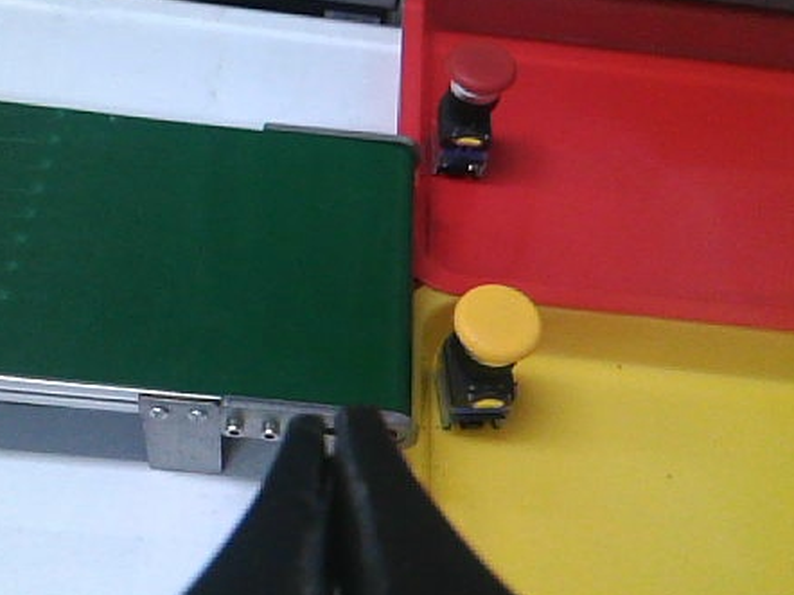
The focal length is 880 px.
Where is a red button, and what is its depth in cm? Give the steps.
Position in the image: (482, 72)
Edges: (449, 72), (514, 72)
Size in pixels = 514 - 449 = 65 px
True size ≈ 3.4 cm
Distance = focal length · true size / size in pixels = 880 · 3.4 / 65 = 46.0 cm
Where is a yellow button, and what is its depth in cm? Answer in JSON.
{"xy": [494, 324], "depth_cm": 37.6}
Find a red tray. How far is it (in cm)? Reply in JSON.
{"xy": [694, 189], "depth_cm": 53.2}
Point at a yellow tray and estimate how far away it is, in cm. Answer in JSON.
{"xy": [712, 531], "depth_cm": 40.6}
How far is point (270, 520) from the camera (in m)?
0.085
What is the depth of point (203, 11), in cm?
60.0
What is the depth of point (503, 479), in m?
0.413
